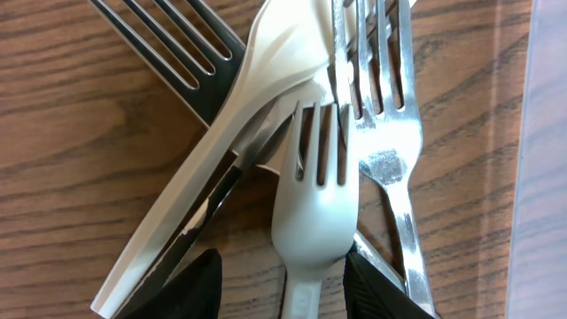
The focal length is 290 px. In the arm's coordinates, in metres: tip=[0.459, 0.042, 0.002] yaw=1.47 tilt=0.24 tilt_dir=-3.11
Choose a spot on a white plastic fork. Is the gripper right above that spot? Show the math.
White plastic fork: pixel (315, 208)
Where the gripper would land: (281, 262)
Gap right in the image ~ 0.011 m
Gap up in the image ~ 0.021 m
Image right, in the arm's axes = (cos(yaw), sin(yaw)) = (cos(1.47), sin(1.47)) = (0.101, 0.995)
Image up, in the arm's axes = (-sin(yaw), cos(yaw)) = (-0.995, 0.101)
Move = gap right * image right + gap up * image up = 0.011 * (0.101, 0.995) + 0.021 * (-0.995, 0.101) = (-0.020, 0.013) m
New position = tip + move = (0.459, 0.042) + (-0.020, 0.013) = (0.439, 0.055) m
Distance to move = sqrt((-0.020)**2 + 0.013**2) = 0.024 m
Lined up (within 0.02 m)? 0.024 >= 0.02, so no
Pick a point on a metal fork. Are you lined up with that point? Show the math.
Metal fork: pixel (391, 128)
Where the gripper would land: (281, 262)
Gap right in the image ~ 0.034 m
Gap up in the image ~ 0.045 m
Image right, in the arm's axes = (cos(yaw), sin(yaw)) = (cos(1.47), sin(1.47)) = (0.101, 0.995)
Image up, in the arm's axes = (-sin(yaw), cos(yaw)) = (-0.995, 0.101)
Move = gap right * image right + gap up * image up = 0.034 * (0.101, 0.995) + 0.045 * (-0.995, 0.101) = (-0.041, 0.038) m
New position = tip + move = (0.459, 0.042) + (-0.041, 0.038) = (0.418, 0.080) m
Distance to move = sqrt((-0.041)**2 + 0.038**2) = 0.056 m
Lined up (within 0.02 m)? 0.056 >= 0.02, so no
